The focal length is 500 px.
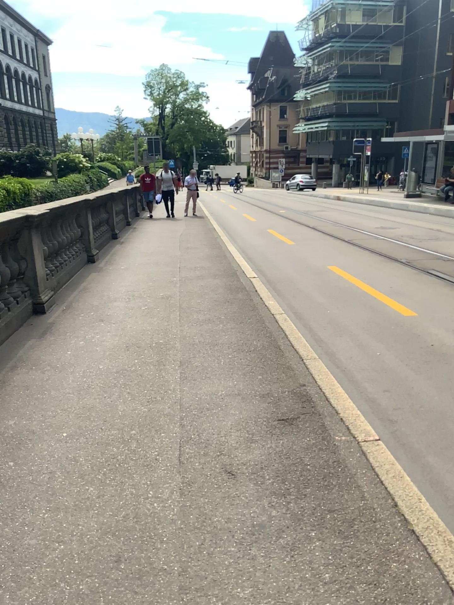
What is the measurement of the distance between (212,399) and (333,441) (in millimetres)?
876

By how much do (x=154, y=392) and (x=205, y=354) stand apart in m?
0.79

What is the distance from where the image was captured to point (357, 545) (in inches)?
80.0

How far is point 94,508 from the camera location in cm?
225

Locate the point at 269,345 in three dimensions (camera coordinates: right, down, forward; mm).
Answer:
(380, 429, 4371)

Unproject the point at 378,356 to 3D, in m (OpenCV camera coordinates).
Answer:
(1.31, 0.52, 4.30)

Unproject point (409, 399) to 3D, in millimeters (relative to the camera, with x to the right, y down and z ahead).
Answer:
(1277, 723, 3496)

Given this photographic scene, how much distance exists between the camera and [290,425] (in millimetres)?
3002

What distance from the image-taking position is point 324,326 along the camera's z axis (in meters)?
4.99

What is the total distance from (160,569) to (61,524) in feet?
1.69

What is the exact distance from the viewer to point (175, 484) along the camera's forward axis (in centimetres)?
243

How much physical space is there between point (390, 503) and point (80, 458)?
5.11ft

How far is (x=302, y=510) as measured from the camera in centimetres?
224

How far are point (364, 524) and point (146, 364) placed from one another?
7.14 feet

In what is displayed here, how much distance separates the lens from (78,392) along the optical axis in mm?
3391

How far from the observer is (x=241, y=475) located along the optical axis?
250 cm

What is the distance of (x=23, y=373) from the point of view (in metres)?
3.69

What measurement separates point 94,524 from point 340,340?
307 centimetres
